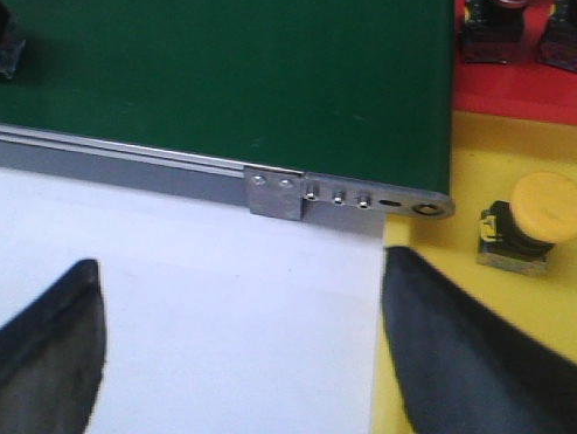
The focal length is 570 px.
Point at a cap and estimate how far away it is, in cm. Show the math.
Location: (550, 211)
Edges: (550, 172), (550, 242)
Size in pixels = 242 − 172 = 70 px
Physical size ≈ 3.6 cm
Distance from the camera = focal length × physical size ÷ size in pixels = 570 × 3.6 ÷ 70 = 29.3 cm
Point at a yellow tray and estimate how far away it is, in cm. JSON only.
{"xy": [563, 308], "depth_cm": 33.3}
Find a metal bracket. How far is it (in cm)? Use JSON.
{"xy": [272, 188], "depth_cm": 33.2}
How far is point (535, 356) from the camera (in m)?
0.075
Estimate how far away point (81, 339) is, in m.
0.098
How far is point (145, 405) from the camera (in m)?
0.329
